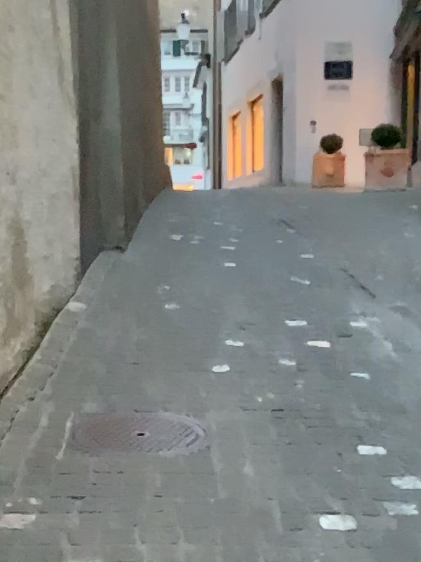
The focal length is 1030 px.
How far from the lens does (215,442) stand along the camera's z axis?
340 cm

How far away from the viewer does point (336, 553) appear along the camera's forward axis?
2586mm

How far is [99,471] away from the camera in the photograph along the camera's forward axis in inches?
123

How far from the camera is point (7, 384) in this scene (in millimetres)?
3969

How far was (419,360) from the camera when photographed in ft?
14.9

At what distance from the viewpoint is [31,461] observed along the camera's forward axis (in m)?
3.18

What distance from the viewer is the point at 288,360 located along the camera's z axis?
448cm
